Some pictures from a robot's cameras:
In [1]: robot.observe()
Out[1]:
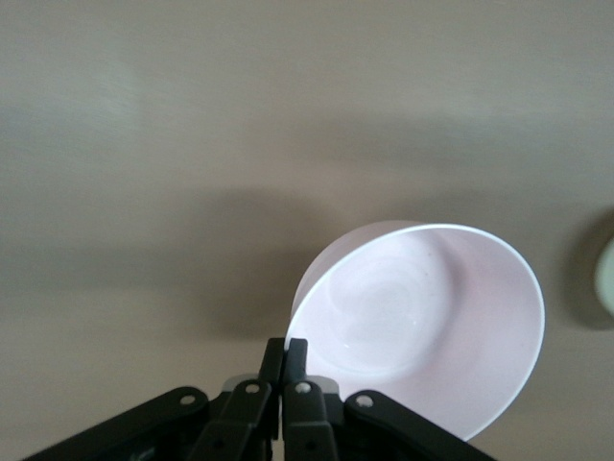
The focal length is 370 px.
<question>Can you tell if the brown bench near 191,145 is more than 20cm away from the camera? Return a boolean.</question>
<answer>True</answer>
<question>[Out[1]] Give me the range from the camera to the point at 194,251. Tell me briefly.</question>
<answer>Somewhere near 27cm.</answer>
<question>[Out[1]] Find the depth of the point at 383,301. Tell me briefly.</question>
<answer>20cm or so.</answer>
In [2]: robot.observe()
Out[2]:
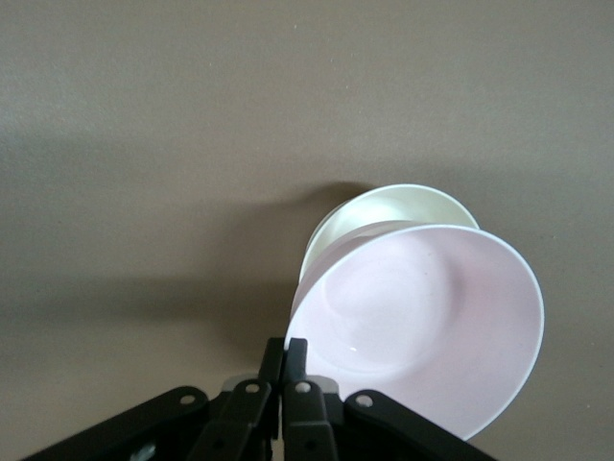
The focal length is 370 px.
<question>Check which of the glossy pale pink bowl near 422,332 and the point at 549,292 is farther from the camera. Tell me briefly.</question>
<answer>The point at 549,292, I'd say.</answer>
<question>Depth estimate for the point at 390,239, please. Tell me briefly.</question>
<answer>About 19cm from the camera.</answer>
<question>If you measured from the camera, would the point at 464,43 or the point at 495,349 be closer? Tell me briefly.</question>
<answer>Looks like the point at 495,349.</answer>
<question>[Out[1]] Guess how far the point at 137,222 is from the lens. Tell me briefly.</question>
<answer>26cm, roughly.</answer>
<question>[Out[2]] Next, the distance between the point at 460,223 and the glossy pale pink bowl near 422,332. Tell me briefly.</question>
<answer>I get 8cm.</answer>
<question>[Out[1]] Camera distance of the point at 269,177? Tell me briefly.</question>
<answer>26cm, roughly.</answer>
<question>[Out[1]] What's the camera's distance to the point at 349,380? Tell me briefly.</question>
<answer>That's 21cm.</answer>
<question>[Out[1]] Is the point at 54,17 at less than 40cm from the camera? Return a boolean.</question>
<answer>True</answer>
